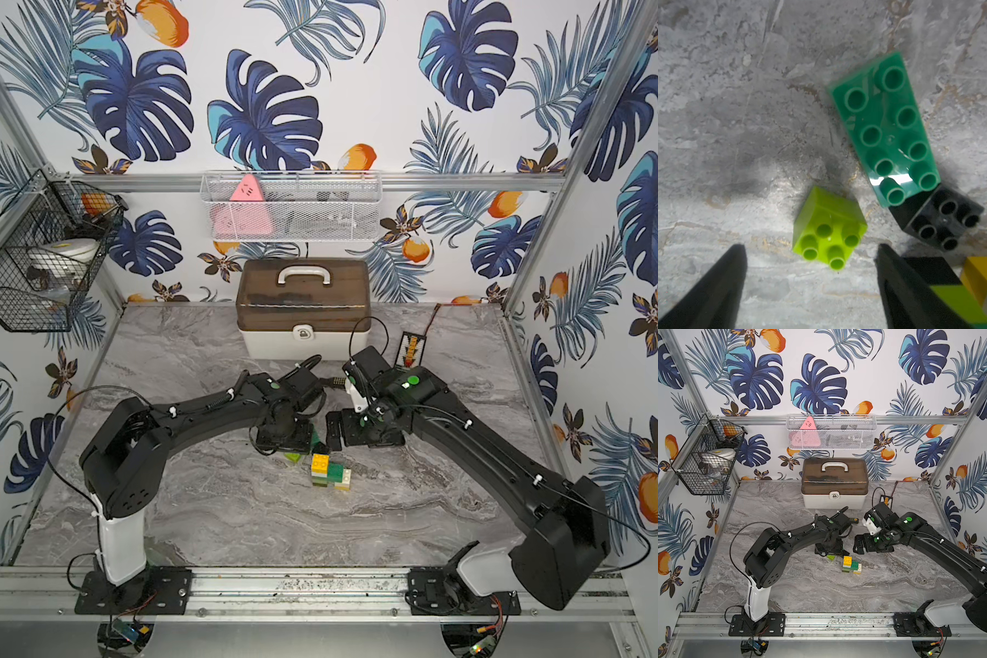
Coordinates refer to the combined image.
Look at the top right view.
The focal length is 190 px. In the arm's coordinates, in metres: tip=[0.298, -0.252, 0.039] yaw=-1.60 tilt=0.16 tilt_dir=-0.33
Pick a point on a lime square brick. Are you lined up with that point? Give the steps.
Lime square brick: pixel (829, 231)
Where the gripper would land: (811, 242)
Gap right in the picture ≈ 0.010 m
Gap up in the picture ≈ 0.007 m
Picture right, in the arm's axes = (cos(yaw), sin(yaw)) = (cos(-1.60), sin(-1.60)) = (-0.029, -1.000)
Picture up, in the arm's axes = (-sin(yaw), cos(yaw)) = (1.000, -0.029)
Move = gap right × picture right + gap up × picture up = 0.010 × (-0.029, -1.000) + 0.007 × (1.000, -0.029) = (0.007, -0.010) m
New position = tip + move = (0.298, -0.252) + (0.007, -0.010) = (0.305, -0.262) m
Length of the move = √(0.007² + (-0.010)²) = 0.012 m
Lined up (within 0.02 m)? 0.012 < 0.02, so yes
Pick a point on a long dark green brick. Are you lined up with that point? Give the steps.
Long dark green brick: pixel (886, 127)
Where the gripper would land: (811, 242)
Gap right in the picture ≈ 0.035 m
Gap up in the picture ≈ 0.058 m
Picture right, in the arm's axes = (cos(yaw), sin(yaw)) = (cos(-1.60), sin(-1.60)) = (-0.029, -1.000)
Picture up, in the arm's axes = (-sin(yaw), cos(yaw)) = (1.000, -0.029)
Move = gap right × picture right + gap up × picture up = 0.035 × (-0.029, -1.000) + 0.058 × (1.000, -0.029) = (0.057, -0.037) m
New position = tip + move = (0.298, -0.252) + (0.057, -0.037) = (0.355, -0.289) m
Length of the move = √(0.057² + (-0.037)²) = 0.068 m
Lined up (within 0.02 m)? 0.068 ≥ 0.02, so no
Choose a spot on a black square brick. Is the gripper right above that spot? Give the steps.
Black square brick: pixel (939, 223)
Where the gripper would land: (811, 242)
Gap right in the picture ≈ 0.070 m
Gap up in the picture ≈ 0.008 m
Picture right, in the arm's axes = (cos(yaw), sin(yaw)) = (cos(-1.60), sin(-1.60)) = (-0.029, -1.000)
Picture up, in the arm's axes = (-sin(yaw), cos(yaw)) = (1.000, -0.029)
Move = gap right × picture right + gap up × picture up = 0.070 × (-0.029, -1.000) + 0.008 × (1.000, -0.029) = (0.006, -0.070) m
New position = tip + move = (0.298, -0.252) + (0.006, -0.070) = (0.304, -0.322) m
Length of the move = √(0.006² + (-0.070)²) = 0.070 m
Lined up (within 0.02 m)? 0.070 ≥ 0.02, so no
